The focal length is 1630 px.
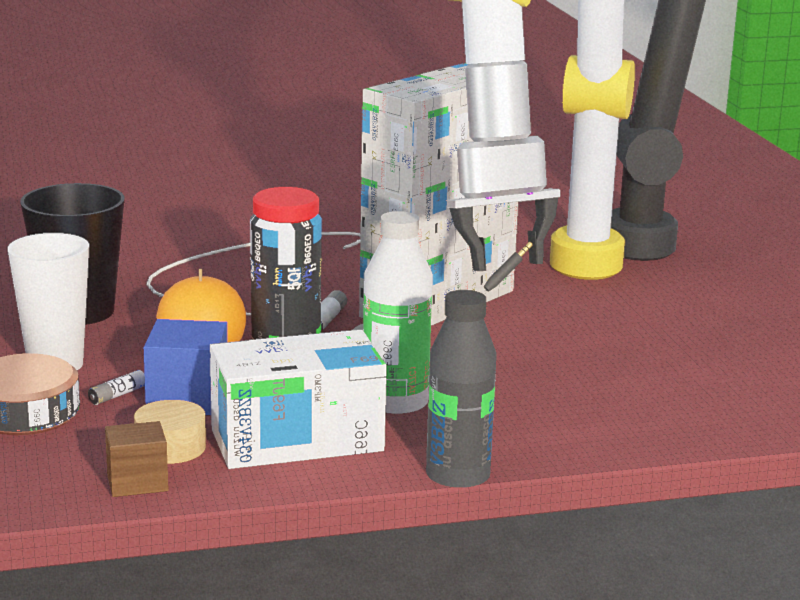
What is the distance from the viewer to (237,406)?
1205 millimetres

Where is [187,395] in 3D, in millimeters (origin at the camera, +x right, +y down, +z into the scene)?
(-169, 76, 1299)

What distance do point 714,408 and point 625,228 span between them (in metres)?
0.347

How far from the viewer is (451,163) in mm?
1443

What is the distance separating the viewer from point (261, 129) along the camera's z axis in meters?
2.057

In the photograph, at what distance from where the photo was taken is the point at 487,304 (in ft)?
5.043

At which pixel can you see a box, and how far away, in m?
[297, 398], 1.217 m

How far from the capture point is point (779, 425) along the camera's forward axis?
1.315 metres

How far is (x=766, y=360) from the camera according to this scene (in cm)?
143.3

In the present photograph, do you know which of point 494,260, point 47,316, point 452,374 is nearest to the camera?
point 452,374

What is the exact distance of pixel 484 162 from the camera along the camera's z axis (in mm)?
1184

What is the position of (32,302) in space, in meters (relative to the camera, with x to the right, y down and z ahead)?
(-0.301, 0.002, 1.337)

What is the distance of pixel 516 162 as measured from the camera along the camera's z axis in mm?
1195

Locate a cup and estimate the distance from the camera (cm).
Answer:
(51, 293), 133.2 cm

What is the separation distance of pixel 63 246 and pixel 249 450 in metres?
0.280

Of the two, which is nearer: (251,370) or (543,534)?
(251,370)

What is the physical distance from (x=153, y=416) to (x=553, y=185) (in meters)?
0.766

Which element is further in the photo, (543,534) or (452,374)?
(543,534)

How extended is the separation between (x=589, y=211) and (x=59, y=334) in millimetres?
536
